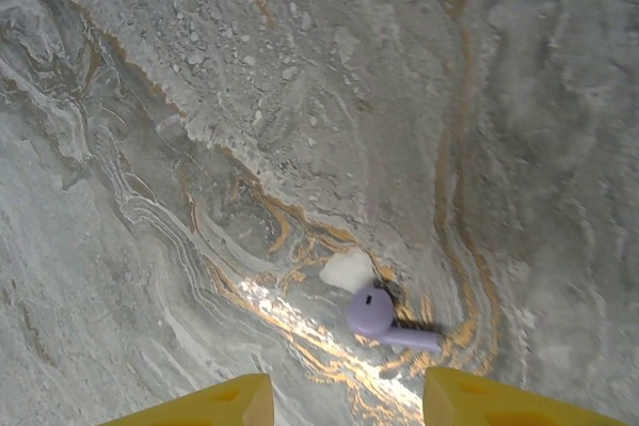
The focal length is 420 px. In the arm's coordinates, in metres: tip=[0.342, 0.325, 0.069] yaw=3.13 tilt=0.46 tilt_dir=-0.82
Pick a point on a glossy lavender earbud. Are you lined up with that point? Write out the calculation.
Glossy lavender earbud: at (370, 316)
Going straight down, the gripper lands at: (389, 328)
Gap right in the image ≈ -0.006 m
Gap up in the image ≈ 0.004 m
Image right, in the arm's axes = (cos(yaw), sin(yaw)) = (cos(3.13), sin(3.13)) = (-1.000, 0.012)
Image up, in the arm's axes = (-sin(yaw), cos(yaw)) = (-0.012, -1.000)
Move = gap right · image right + gap up · image up = -0.006 · (-1.000, 0.012) + 0.004 · (-0.012, -1.000) = (0.006, -0.004) m
Target = tip + move = (0.342, 0.325) + (0.006, -0.004) = (0.348, 0.321) m
Distance to move = √(0.006² + (-0.004)²) = 0.007 m
Lined up (within 0.02 m)? 0.007 < 0.02, so yes
